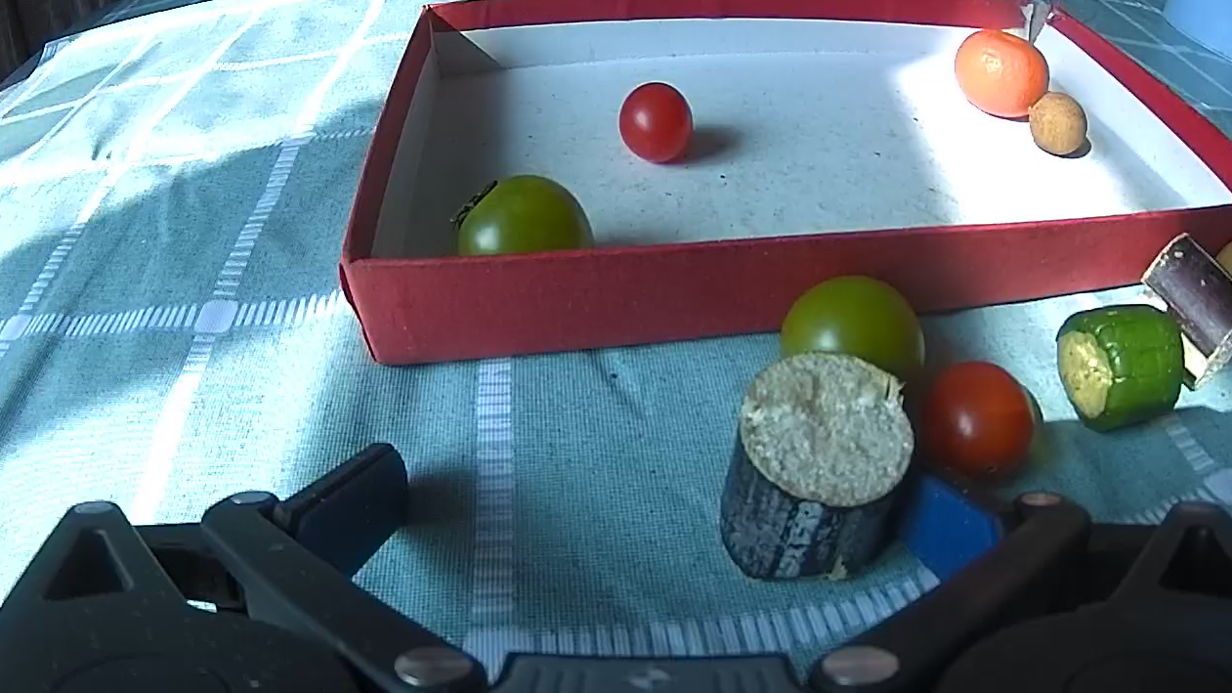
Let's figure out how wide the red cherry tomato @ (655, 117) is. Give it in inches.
1.0 in.
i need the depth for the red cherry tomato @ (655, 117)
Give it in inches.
9.4 in.
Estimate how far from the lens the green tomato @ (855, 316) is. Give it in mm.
155 mm.
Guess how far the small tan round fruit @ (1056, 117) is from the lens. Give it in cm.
26.0 cm.
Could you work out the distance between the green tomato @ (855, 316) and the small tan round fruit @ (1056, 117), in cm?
17.8 cm.
